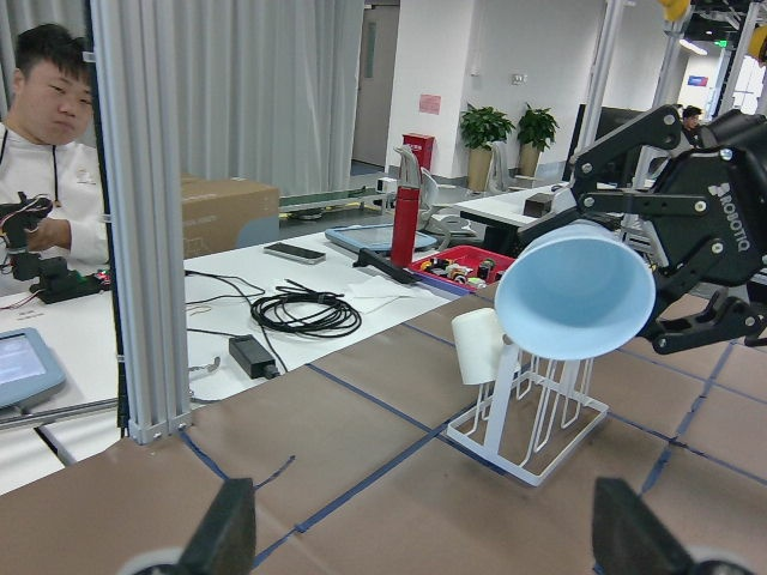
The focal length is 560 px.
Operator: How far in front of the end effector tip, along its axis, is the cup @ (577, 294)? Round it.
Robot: 22 cm
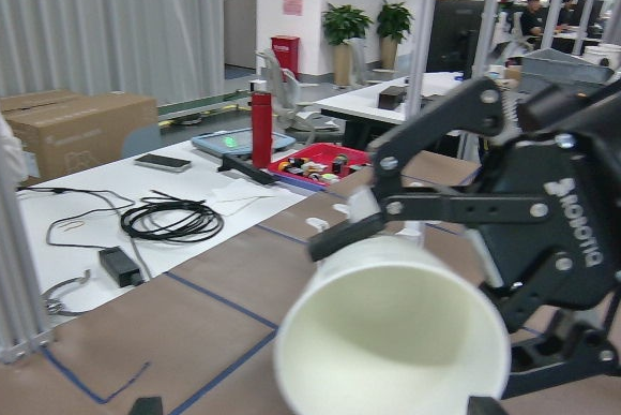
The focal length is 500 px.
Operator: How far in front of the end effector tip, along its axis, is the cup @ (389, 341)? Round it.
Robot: 8 cm
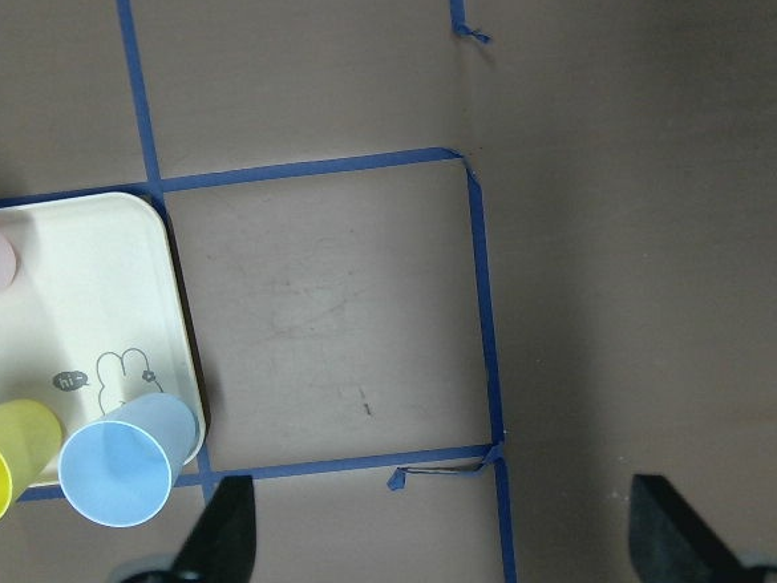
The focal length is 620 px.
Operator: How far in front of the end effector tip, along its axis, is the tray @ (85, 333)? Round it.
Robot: 32 cm
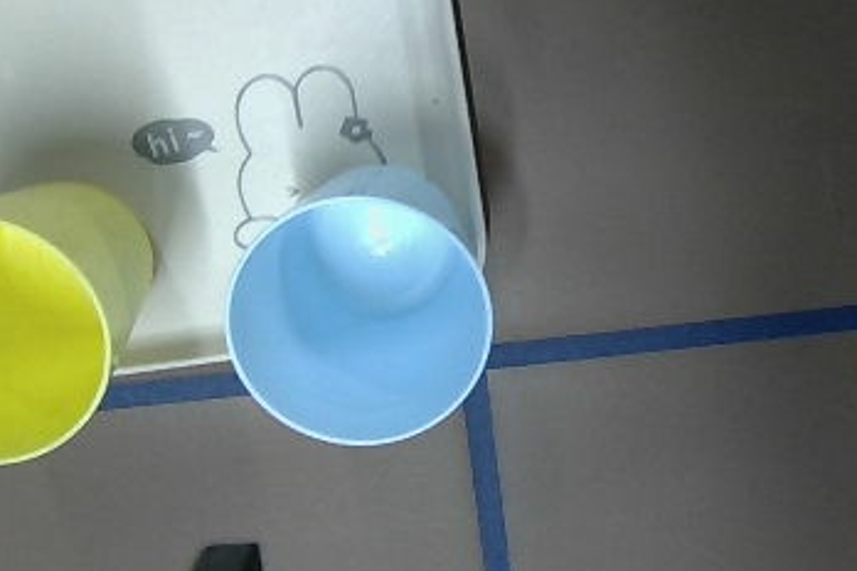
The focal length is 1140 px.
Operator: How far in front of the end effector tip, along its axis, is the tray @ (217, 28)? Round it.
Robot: 24 cm
